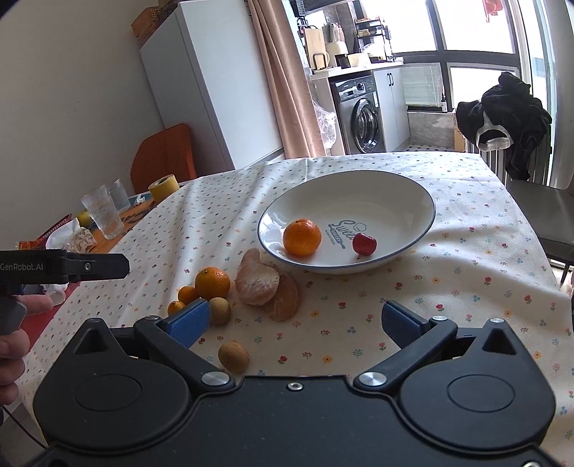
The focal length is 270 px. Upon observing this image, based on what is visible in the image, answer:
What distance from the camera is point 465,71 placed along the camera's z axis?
1829mm

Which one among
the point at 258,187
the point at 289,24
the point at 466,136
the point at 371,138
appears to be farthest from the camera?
the point at 371,138

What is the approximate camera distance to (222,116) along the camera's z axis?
3.409ft

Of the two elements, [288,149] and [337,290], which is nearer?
[337,290]

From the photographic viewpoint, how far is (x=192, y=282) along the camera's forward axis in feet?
1.058

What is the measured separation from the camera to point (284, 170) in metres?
0.566

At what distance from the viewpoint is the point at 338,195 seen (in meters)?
0.376

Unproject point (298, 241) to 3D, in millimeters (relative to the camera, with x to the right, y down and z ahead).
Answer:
(3, 5, 287)

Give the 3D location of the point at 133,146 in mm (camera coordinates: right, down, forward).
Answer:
(-898, -503, 1231)

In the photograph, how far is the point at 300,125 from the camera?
127.9cm

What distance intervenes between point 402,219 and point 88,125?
1.499 meters

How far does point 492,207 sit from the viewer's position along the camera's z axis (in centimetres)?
28.7

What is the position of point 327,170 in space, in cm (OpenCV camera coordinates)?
(6.3, -13.0, 51.3)

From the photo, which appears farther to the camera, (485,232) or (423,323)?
(485,232)

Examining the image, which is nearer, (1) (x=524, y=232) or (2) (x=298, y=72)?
(1) (x=524, y=232)

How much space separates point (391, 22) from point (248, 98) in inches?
84.47

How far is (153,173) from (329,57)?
1.561 meters

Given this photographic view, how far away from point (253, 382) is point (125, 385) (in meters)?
0.032

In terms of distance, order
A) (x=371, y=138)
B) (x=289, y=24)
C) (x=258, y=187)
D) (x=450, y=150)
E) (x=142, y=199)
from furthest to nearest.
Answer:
(x=450, y=150), (x=371, y=138), (x=289, y=24), (x=142, y=199), (x=258, y=187)

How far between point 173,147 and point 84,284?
94.9cm

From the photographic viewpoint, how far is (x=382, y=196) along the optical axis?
345 millimetres

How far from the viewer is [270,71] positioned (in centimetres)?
112.9

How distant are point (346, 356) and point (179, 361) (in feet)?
0.536
